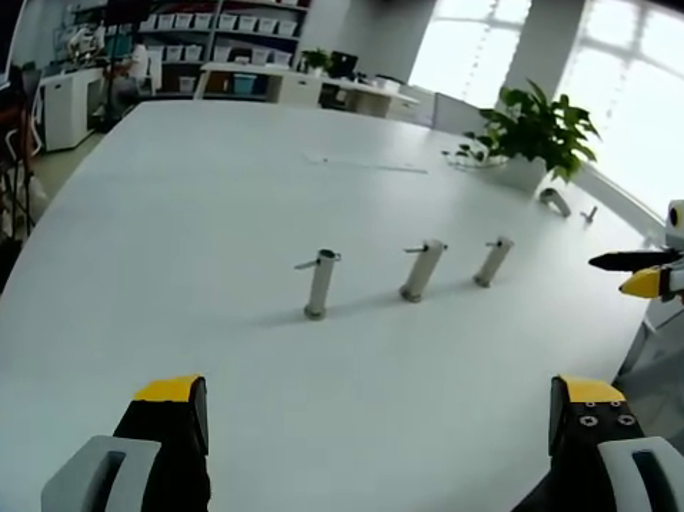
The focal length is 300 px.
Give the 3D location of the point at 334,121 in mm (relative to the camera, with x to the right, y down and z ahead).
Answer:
(-30, -431, 909)

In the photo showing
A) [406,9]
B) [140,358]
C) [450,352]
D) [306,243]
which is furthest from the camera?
[406,9]

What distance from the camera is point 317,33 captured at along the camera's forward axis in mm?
4144

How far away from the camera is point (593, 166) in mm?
1751

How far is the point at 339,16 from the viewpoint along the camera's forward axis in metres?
4.083

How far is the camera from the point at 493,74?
258.5cm

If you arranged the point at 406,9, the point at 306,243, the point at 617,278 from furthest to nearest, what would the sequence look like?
the point at 406,9 > the point at 617,278 > the point at 306,243

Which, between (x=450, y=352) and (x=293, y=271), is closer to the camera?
(x=450, y=352)

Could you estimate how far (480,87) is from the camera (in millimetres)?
2784

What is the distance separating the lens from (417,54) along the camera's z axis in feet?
11.853

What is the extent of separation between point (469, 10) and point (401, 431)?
173.11 inches

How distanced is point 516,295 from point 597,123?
253.1 centimetres

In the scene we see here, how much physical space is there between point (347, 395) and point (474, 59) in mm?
3852

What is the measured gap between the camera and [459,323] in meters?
0.283

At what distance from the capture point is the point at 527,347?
0.883 feet

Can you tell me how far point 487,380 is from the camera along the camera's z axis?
9.02 inches

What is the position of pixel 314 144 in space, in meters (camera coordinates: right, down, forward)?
(-0.064, -0.248, 0.644)

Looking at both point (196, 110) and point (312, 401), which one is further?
point (196, 110)

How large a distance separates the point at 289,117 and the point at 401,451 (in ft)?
2.859

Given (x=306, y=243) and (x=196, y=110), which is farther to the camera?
(x=196, y=110)

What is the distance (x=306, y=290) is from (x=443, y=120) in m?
1.406

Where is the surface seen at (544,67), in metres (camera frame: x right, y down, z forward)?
(1.821, -1.755, 1.917)

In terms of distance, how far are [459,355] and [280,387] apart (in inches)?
6.22
